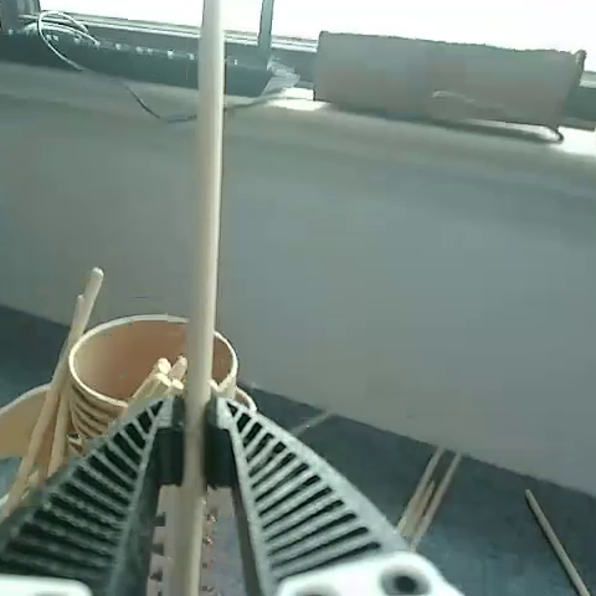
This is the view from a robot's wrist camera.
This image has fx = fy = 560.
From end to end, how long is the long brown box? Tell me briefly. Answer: 7.3 inches end to end.
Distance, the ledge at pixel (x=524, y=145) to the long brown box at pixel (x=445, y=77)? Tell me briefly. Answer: Looks like 3.0 inches.
